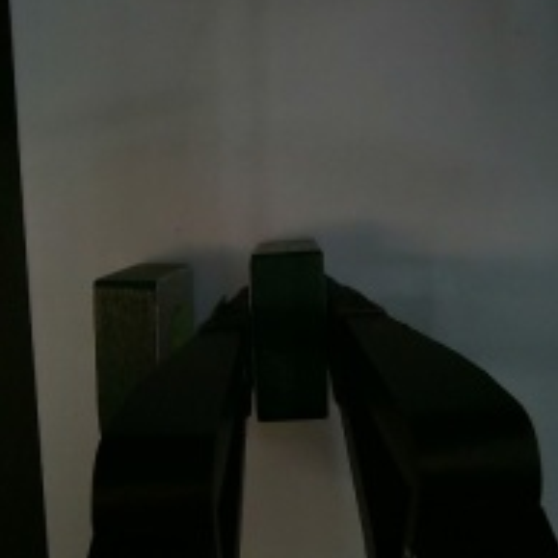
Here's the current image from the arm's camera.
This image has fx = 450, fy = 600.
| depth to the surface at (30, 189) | 169 mm. |
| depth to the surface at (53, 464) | 178 mm. |
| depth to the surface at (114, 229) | 167 mm. |
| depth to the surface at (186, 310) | 155 mm. |
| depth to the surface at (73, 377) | 174 mm. |
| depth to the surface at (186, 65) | 159 mm. |
